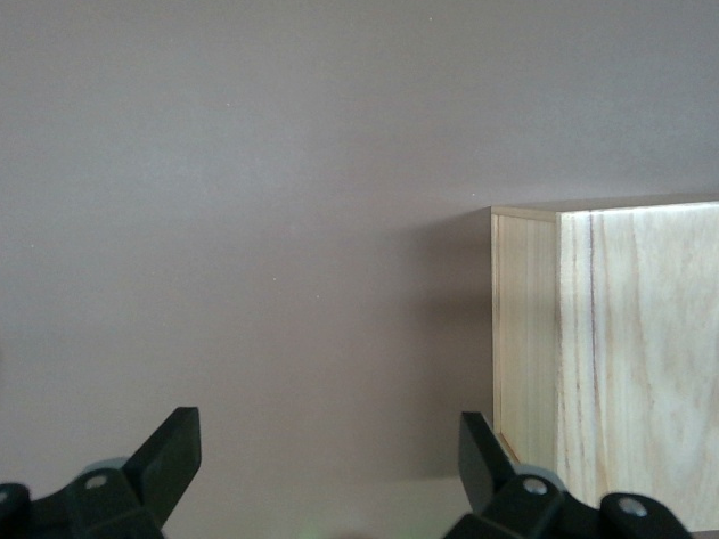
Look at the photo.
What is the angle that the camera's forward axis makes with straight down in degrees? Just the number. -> 10
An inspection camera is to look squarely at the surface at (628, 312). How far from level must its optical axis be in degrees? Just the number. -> 90
